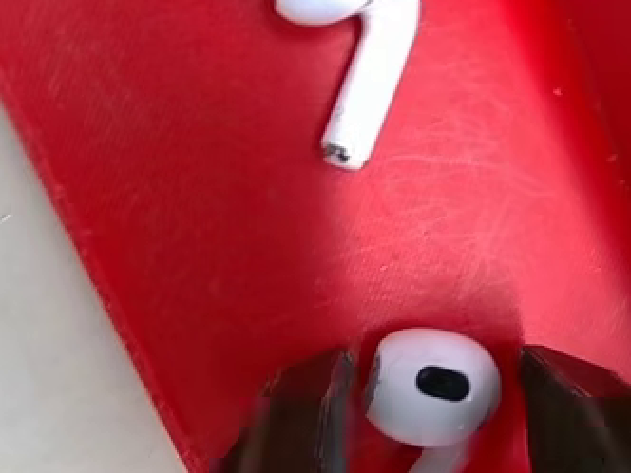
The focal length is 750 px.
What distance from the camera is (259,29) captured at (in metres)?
0.10

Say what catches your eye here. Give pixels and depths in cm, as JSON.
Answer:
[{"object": "red tray", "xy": [124, 135], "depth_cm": 10.3}, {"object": "earbuds", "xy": [428, 392], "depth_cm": 9.7}]

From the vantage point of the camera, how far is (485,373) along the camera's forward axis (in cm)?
9.9

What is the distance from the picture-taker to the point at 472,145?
0.11 meters

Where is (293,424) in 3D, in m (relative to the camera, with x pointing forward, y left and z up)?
(0.072, 0.002, -0.018)

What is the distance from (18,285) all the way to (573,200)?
0.08 meters

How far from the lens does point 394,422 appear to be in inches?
3.85

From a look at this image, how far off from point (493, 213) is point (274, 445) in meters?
0.05

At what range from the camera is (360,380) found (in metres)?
0.10

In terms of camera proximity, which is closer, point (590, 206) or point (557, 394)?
point (557, 394)

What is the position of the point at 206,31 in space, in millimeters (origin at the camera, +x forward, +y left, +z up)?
(102, 14, 27)

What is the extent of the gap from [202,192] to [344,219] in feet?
0.06

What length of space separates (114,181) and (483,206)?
0.05 meters

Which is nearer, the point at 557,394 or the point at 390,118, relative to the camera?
the point at 557,394

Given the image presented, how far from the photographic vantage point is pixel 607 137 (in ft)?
0.35

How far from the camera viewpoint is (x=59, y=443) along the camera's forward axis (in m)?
0.11

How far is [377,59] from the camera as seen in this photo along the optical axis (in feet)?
0.33

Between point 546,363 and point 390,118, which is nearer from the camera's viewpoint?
point 546,363
